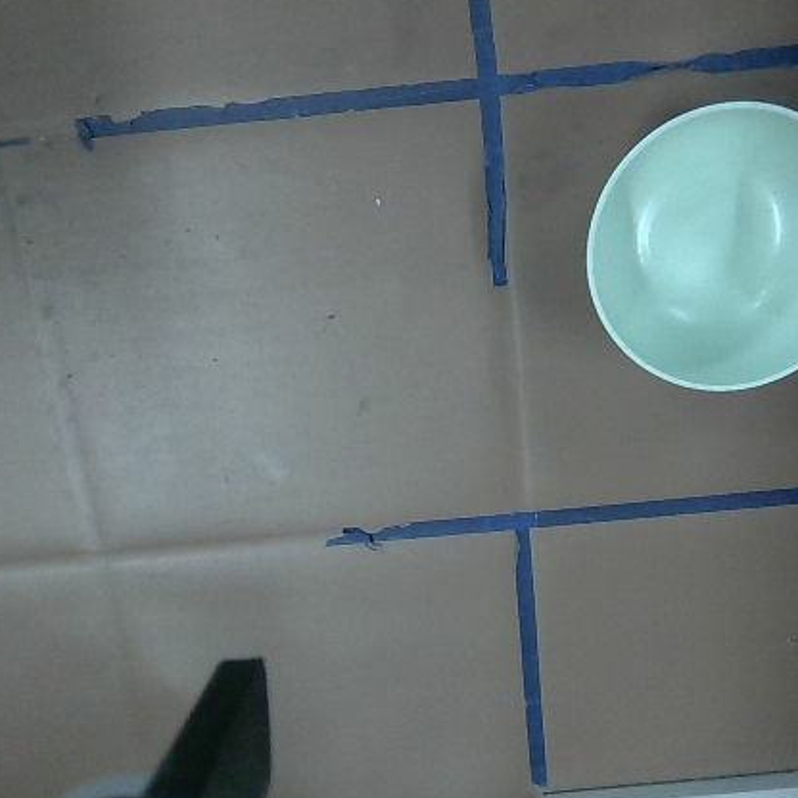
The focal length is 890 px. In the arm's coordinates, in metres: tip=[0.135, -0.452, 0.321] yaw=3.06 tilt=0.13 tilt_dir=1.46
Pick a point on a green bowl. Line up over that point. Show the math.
Green bowl: pixel (735, 225)
Spot straight below the gripper: (494, 331)
Gap right in the image ≈ 0.126 m
Gap up in the image ≈ 0.055 m
Image right, in the arm's axes = (cos(yaw), sin(yaw)) = (cos(3.06), sin(3.06)) = (-0.997, 0.082)
Image up, in the arm's axes = (-sin(yaw), cos(yaw)) = (-0.082, -0.997)
Move = gap right * image right + gap up * image up = 0.126 * (-0.997, 0.082) + 0.055 * (-0.082, -0.997) = (-0.130, -0.045) m
Target = tip + move = (0.135, -0.452) + (-0.130, -0.045) = (0.005, -0.497) m
Length of the move = sqrt((-0.130)^2 + (-0.045)^2) = 0.138 m
Lined up to begin with (within 0.02 m)? 0.138 >= 0.02, so no
